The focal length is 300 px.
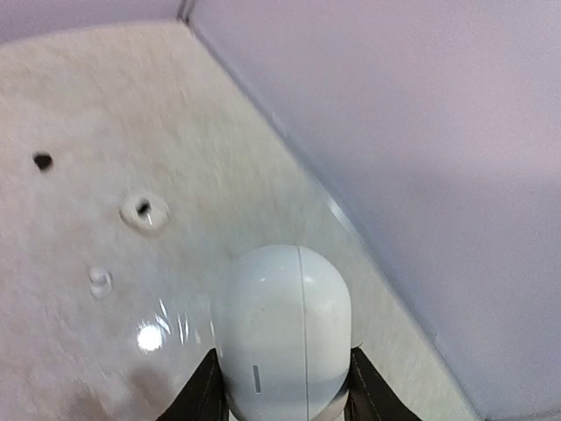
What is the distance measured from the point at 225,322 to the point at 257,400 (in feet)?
0.09

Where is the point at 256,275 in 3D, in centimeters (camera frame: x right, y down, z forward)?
(-0.7, 1.7, 7.7)

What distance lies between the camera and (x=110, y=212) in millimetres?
305

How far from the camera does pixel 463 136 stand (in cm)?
34.4

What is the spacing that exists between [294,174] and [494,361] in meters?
0.51

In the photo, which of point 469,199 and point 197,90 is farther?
point 197,90

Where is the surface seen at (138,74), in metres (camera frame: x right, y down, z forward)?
(-0.242, -0.227, 0.429)

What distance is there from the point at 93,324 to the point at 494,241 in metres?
0.51

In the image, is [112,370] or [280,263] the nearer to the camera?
[280,263]

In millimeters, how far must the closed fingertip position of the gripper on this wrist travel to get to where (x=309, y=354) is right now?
24

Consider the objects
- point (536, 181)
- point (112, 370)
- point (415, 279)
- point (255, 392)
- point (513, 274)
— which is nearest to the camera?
point (255, 392)

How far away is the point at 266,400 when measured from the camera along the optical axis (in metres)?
0.07

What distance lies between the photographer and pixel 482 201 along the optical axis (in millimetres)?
354

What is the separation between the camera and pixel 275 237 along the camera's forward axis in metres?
0.40

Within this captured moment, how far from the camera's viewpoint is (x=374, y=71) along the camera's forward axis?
1.286 feet

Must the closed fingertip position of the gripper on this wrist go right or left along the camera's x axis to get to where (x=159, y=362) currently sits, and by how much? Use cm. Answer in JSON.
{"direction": "left", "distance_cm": 12.3}

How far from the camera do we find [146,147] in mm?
371

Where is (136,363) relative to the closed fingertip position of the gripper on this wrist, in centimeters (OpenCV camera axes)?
(-14.3, 9.8, 14.9)

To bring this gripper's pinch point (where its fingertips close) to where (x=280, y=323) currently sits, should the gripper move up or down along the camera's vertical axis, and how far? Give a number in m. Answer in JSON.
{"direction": "up", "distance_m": 0.023}

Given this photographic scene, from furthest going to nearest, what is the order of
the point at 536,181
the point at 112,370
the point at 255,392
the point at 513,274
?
1. the point at 513,274
2. the point at 536,181
3. the point at 112,370
4. the point at 255,392

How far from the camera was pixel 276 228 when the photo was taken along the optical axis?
1.346ft

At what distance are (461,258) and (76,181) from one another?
1.785 feet

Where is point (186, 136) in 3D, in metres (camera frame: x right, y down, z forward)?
(-0.139, -0.106, 0.414)

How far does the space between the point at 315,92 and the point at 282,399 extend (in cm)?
47.5

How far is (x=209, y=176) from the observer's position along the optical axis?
0.40 metres

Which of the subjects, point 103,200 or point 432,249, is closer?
point 103,200

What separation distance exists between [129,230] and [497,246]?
49.0 cm
